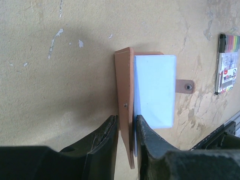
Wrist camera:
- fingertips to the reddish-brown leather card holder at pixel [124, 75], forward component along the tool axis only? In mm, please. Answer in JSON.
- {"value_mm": 35}
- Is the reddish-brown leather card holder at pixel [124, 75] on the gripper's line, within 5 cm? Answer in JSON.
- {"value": true}
